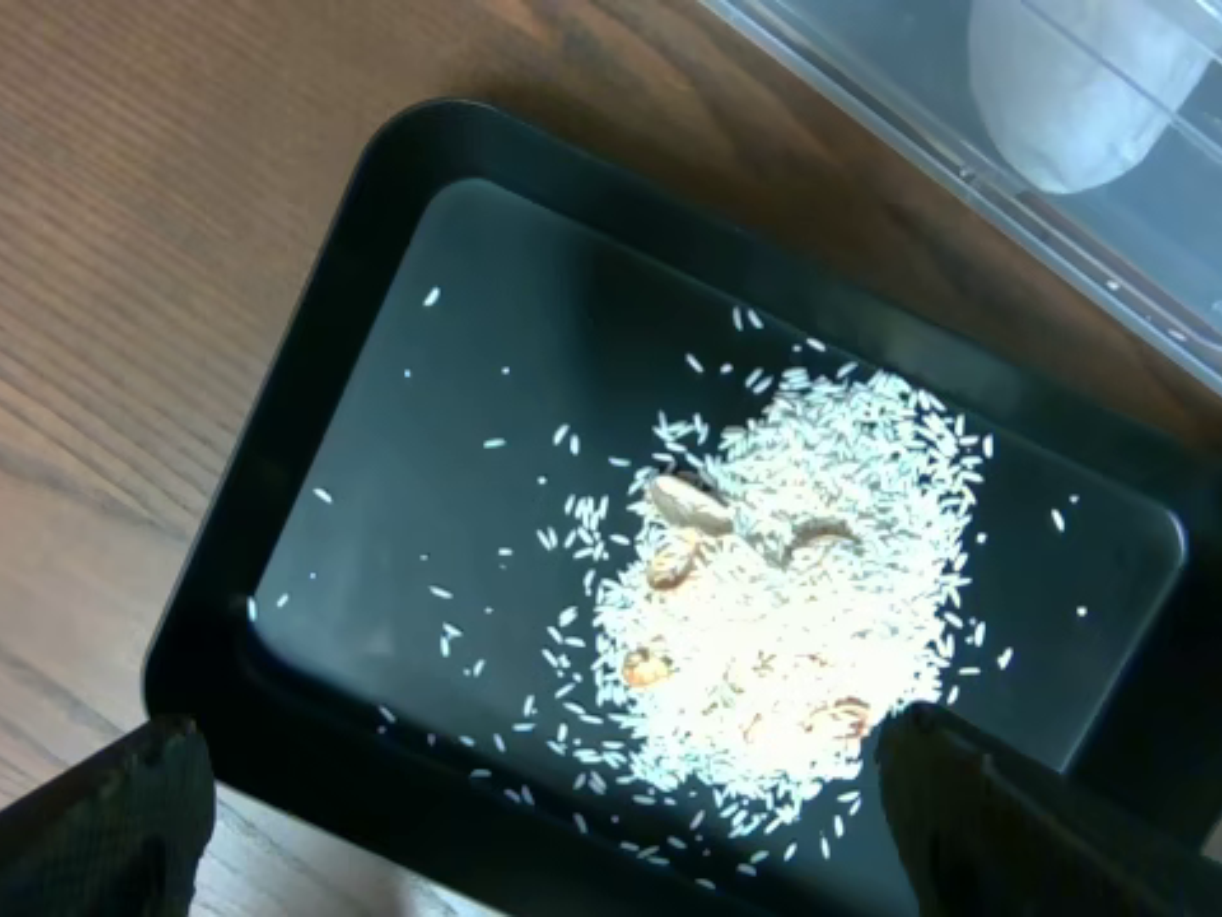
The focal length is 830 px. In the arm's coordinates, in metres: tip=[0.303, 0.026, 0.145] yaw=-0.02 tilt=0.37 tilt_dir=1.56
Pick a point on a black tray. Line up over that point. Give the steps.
Black tray: at (591, 278)
Going straight down, the gripper lands at: (536, 530)
Error right in the image ≈ 0.015 m
Error up in the image ≈ 0.074 m
Image right, in the arm's axes = (cos(yaw), sin(yaw)) = (cos(-0.02), sin(-0.02)) = (1.000, -0.020)
Image up, in the arm's axes = (-sin(yaw), cos(yaw)) = (0.020, 1.000)
Move = error right * image right + error up * image up = 0.015 * (1.000, -0.020) + 0.074 * (0.020, 1.000) = (0.016, 0.074) m
Goal = tip + move = (0.303, 0.026) + (0.016, 0.074) = (0.319, 0.100) m
Length of the move = sqrt(0.016^2 + 0.074^2) = 0.076 m
Lined up before the move (within 0.02 m)? 0.076 >= 0.02, so no
